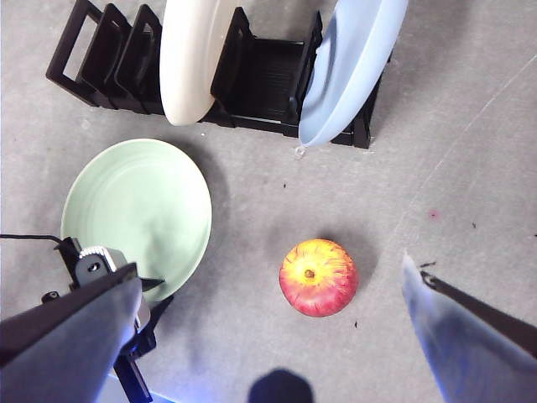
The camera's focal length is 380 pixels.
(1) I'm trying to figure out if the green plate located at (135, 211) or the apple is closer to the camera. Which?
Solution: The apple.
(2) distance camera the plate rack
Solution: Roughly 46.7 centimetres.
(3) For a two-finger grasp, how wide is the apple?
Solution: Roughly 6.9 centimetres.
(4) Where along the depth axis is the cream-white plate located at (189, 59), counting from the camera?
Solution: Roughly 31.8 centimetres.
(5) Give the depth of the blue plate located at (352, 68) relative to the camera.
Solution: Roughly 27.5 centimetres.
